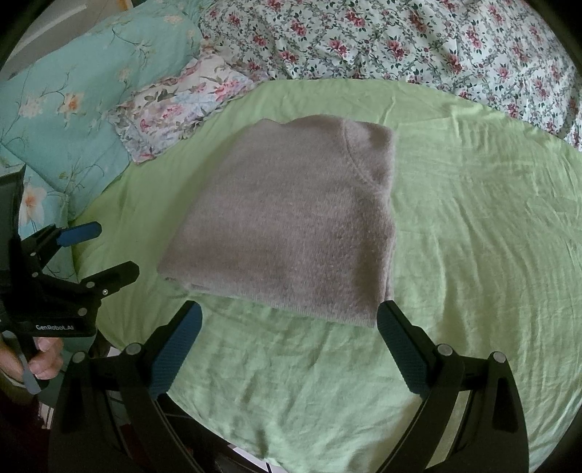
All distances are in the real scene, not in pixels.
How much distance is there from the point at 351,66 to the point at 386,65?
98 millimetres

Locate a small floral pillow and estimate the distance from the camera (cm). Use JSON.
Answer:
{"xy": [182, 109], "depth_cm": 49.0}

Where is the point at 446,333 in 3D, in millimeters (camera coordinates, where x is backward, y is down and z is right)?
(-159, 92, 150)

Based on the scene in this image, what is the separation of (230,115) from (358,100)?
32.5 cm

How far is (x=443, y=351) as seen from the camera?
2.44 inches

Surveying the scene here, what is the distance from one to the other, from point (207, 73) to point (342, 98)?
41.6 cm

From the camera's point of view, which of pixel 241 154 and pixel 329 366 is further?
pixel 241 154

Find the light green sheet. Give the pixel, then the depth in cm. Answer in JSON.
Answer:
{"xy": [473, 237], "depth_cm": 20.5}

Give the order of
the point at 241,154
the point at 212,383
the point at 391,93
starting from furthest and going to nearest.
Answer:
1. the point at 391,93
2. the point at 241,154
3. the point at 212,383

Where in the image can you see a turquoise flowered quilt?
[84,95]

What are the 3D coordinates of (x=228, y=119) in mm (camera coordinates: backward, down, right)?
(-496, -301, -153)

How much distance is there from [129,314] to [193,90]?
59.0cm

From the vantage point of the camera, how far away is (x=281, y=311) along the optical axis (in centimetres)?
21.3

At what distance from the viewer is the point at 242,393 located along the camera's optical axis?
169 millimetres

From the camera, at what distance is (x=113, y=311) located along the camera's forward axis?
0.846 feet

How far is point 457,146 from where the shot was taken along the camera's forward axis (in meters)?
0.290

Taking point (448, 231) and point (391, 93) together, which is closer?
point (448, 231)

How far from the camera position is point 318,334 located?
0.629ft

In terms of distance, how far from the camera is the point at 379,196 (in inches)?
7.83

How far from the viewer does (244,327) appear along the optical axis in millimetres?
209

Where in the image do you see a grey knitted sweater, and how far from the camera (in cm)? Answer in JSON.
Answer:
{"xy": [291, 226], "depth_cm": 20.4}
